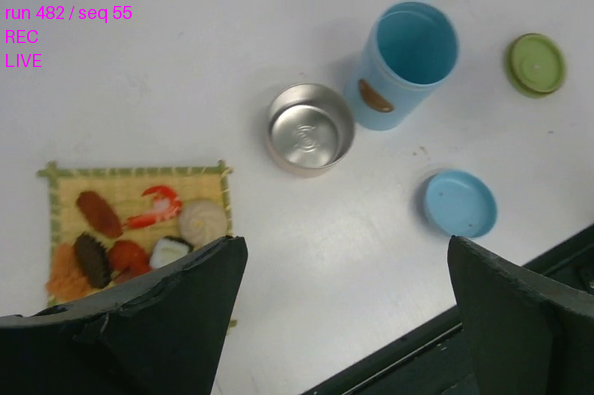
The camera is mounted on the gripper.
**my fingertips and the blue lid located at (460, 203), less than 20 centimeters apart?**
Nope

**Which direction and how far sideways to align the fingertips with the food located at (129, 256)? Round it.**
Left 26 centimeters

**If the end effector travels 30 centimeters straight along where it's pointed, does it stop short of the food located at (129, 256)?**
Nope

